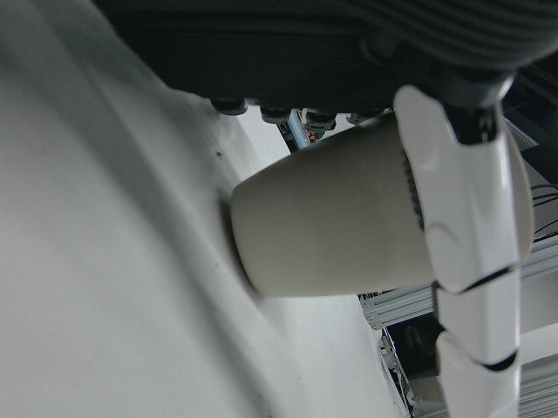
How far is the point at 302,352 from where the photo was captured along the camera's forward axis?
0.220 m

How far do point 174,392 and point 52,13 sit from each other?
98 millimetres

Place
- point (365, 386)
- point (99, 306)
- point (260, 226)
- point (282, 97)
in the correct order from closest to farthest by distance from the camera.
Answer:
point (99, 306) < point (282, 97) < point (260, 226) < point (365, 386)

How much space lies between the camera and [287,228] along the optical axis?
5.38 inches

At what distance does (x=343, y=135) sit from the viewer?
13.0 centimetres

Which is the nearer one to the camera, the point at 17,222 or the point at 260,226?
the point at 17,222

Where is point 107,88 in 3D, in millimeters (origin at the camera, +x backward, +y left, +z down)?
(-115, 49, -34)

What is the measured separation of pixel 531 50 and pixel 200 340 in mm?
101

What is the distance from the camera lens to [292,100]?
10.3 centimetres

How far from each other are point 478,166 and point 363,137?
5.4 cm

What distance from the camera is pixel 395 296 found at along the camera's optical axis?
756mm

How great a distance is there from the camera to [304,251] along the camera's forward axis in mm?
140

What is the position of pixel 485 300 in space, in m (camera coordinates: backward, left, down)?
(-0.084, -0.043, 0.020)

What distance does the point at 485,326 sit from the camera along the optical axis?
0.087m

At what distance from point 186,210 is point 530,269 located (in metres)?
0.756

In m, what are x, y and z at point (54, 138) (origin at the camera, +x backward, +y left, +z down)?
(-0.084, 0.047, -0.015)

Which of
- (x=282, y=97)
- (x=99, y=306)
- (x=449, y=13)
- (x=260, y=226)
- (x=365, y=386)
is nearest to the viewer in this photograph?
(x=449, y=13)

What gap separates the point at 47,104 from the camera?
0.086 metres

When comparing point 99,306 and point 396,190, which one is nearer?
point 99,306

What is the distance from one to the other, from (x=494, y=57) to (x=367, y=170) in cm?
6.1

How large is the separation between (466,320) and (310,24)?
2.83 inches

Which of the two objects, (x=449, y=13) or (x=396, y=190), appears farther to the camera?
(x=396, y=190)

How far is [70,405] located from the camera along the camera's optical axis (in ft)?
0.210
